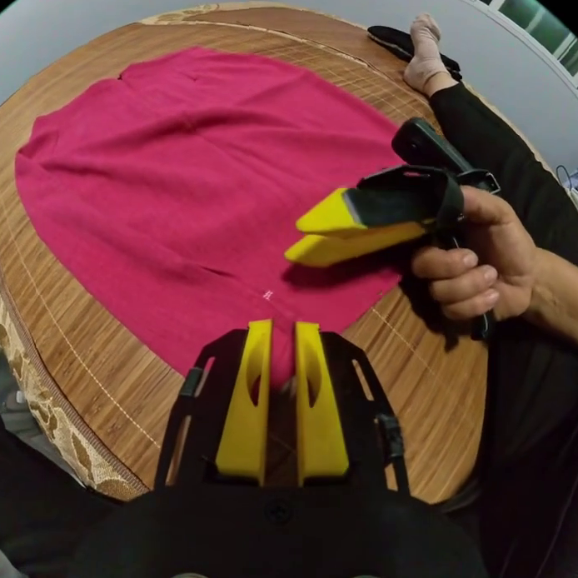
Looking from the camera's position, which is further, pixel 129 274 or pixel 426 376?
pixel 426 376

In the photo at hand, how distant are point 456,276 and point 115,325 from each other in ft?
1.09

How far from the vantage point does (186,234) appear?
0.766 feet

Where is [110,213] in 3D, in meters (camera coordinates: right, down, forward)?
(-0.210, -0.099, 0.228)

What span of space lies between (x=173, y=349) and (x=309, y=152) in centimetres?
29.6

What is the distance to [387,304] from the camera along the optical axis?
259 mm

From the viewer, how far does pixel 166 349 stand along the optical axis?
0.20 meters

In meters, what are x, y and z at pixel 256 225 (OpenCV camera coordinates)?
(-0.034, -0.068, 0.247)

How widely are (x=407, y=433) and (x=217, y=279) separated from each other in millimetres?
271

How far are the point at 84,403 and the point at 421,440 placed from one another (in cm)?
38.3

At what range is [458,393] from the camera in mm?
247

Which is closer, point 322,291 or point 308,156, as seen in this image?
point 322,291

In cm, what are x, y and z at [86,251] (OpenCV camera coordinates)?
(-22.8, -5.2, 20.7)

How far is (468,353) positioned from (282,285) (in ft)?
0.91

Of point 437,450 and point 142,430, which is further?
point 437,450

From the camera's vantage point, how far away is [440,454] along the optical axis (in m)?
0.22

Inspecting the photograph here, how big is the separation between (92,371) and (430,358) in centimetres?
38.0

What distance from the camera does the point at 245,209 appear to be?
25.0cm

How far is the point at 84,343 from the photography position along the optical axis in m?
0.18

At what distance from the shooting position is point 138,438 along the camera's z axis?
0.16 meters

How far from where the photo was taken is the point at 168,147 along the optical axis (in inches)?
10.61
